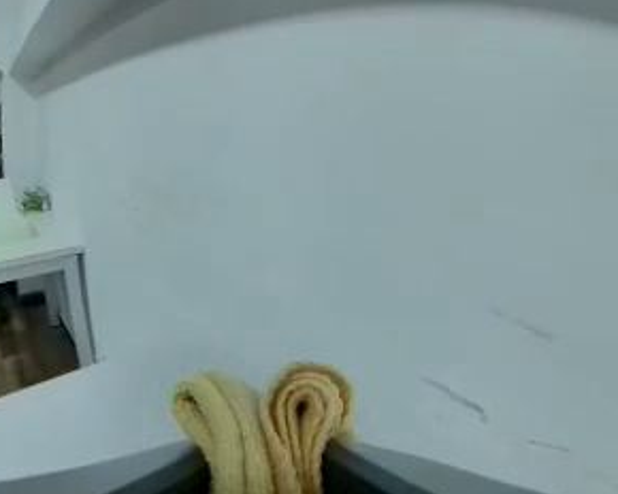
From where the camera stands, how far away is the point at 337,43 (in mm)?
324

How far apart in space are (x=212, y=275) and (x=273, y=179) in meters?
0.207

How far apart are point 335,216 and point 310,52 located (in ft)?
0.626

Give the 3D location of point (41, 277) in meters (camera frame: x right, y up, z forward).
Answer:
(-1.865, -0.170, 1.813)

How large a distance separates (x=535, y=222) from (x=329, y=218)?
0.203m

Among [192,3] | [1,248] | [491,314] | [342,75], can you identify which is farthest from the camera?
[1,248]

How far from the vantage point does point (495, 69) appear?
0.783ft

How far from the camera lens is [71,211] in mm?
1078

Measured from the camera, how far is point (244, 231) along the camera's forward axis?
450 millimetres

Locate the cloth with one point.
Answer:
[263, 465]

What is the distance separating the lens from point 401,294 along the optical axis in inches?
12.38

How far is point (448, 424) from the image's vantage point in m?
0.290

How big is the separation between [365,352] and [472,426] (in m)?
0.137

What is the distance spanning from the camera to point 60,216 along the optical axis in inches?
48.40

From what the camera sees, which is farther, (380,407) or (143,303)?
(143,303)

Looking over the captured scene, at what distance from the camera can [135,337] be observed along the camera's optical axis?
79.3 centimetres

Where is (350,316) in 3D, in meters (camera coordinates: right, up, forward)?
(0.047, -0.077, 0.354)

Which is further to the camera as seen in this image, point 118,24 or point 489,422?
point 118,24
